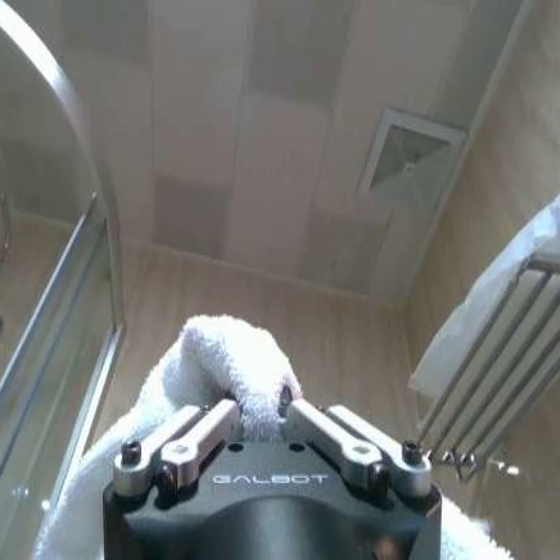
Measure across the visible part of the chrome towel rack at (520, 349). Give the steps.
True size ≈ 17.3 cm
Edge pixels: (486, 320), (554, 379)
Apparent size = √((554 − 486)² + (379 − 320)²) = 90 px
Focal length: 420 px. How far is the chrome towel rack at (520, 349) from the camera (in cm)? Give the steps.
Depth = focal length × true size / apparent size = 420 × 17.3 / 90 = 80.7 cm
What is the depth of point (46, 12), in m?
1.31
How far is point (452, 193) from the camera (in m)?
1.41
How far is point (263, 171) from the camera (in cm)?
148.1
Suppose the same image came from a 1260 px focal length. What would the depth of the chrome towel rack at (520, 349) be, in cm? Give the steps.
Depth = focal length × true size / apparent size = 1260 × 17.3 / 90 = 242.2 cm
